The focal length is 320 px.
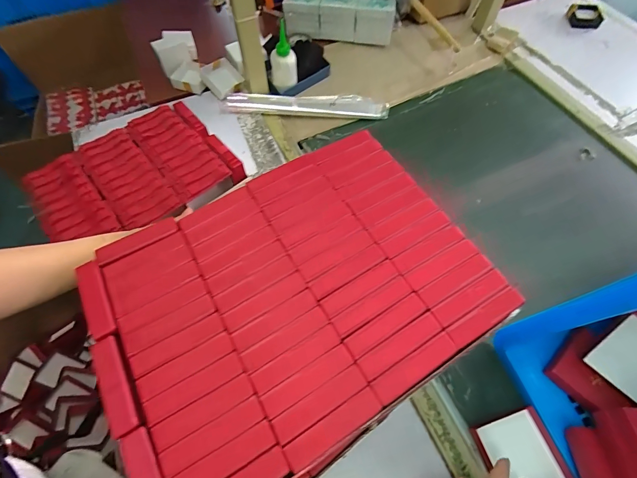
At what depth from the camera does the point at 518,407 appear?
441 millimetres

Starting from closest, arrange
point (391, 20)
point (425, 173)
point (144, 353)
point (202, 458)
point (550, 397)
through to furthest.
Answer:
point (202, 458)
point (144, 353)
point (550, 397)
point (425, 173)
point (391, 20)

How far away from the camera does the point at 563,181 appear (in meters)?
0.64

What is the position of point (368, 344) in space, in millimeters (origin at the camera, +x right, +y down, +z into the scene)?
(49, 102, 309)

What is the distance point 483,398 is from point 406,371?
0.807 feet

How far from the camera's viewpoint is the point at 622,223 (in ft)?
1.92

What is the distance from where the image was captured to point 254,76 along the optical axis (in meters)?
0.80

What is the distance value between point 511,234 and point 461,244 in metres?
0.32

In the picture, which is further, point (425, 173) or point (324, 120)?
point (324, 120)

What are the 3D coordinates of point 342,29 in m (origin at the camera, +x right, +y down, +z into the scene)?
(0.062, -0.536, 0.820)

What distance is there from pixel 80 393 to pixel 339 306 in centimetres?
87.9

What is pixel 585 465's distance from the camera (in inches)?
15.27

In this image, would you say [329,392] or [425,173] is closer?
[329,392]

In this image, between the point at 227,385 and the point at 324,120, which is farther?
the point at 324,120

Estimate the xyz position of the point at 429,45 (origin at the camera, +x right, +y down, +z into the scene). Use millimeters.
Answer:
(295, -517, 855)

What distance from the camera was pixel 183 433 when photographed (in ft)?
0.91

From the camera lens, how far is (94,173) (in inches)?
21.10

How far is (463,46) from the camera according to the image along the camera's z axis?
827mm

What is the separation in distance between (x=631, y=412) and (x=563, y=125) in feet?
1.95

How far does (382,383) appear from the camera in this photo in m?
0.29

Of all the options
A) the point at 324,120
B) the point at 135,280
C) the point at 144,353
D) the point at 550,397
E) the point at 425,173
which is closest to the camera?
the point at 144,353

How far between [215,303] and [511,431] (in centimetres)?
41.8

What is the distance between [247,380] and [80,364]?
2.863 ft
